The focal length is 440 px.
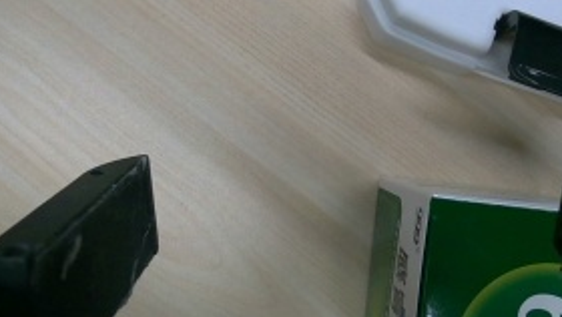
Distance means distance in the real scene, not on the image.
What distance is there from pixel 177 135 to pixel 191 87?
2.2 centimetres

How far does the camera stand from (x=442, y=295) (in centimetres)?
12.3

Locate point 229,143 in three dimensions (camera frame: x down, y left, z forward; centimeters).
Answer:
(-0.7, 2.2, 19.9)

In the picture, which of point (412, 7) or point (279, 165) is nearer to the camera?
point (412, 7)

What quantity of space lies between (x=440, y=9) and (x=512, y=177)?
86mm

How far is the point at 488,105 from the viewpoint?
0.193 metres

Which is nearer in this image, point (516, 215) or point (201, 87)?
point (516, 215)

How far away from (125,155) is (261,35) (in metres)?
0.081

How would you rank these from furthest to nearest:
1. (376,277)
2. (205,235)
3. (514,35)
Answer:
1. (205,235)
2. (376,277)
3. (514,35)

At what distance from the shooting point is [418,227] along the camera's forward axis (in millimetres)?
130

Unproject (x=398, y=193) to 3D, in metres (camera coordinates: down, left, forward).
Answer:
(0.013, -0.043, 0.159)

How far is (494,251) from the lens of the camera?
4.78 inches

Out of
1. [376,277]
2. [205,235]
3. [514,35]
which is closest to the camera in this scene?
[514,35]

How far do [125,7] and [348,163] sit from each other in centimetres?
12.2

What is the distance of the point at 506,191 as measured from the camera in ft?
0.634

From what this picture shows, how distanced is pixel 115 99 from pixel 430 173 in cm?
14.6

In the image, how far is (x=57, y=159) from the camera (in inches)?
7.94

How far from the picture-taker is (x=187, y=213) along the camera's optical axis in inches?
7.88

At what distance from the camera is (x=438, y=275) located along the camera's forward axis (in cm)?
12.3

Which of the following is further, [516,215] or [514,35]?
[514,35]

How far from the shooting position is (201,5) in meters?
0.197

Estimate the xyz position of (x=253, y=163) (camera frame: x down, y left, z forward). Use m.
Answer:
(0.002, 0.012, 0.198)

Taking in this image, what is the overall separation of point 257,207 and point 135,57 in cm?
8.7
